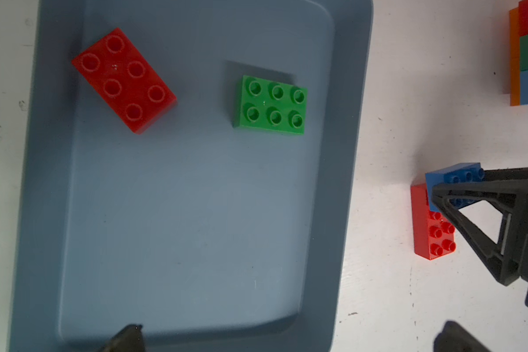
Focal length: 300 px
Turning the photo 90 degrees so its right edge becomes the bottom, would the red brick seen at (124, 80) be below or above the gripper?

Above.

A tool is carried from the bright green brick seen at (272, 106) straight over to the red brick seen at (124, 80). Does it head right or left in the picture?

Left.

